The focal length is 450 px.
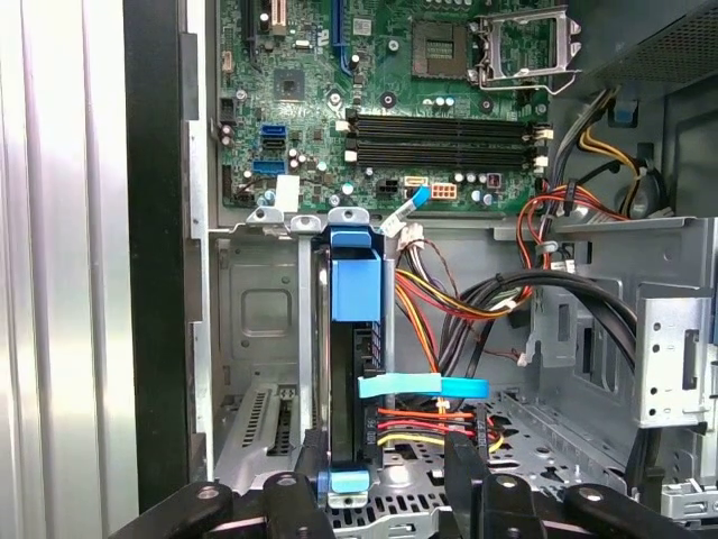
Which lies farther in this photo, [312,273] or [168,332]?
[312,273]

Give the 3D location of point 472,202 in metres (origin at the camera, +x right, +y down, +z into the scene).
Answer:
(0.087, -0.056, 0.338)

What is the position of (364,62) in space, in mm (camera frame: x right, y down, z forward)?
(4, -156, 323)

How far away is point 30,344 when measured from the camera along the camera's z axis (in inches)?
12.73

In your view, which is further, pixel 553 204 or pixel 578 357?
pixel 578 357

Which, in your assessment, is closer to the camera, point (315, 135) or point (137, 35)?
point (137, 35)

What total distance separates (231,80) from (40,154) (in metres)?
0.149

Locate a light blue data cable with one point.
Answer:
(421, 387)

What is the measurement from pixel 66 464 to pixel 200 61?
1.058 ft

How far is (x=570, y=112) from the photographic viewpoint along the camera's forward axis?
0.354 m

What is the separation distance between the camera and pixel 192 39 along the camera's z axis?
164mm

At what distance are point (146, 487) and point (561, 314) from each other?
0.269 meters

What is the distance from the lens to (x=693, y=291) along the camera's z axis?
0.212m

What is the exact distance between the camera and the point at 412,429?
197mm

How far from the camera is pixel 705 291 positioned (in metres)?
0.207

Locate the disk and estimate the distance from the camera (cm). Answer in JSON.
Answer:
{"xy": [349, 371], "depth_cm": 19.6}

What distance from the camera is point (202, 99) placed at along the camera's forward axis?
0.168 m

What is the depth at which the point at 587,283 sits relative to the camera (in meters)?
0.264

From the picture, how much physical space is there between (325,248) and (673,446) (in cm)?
20.4
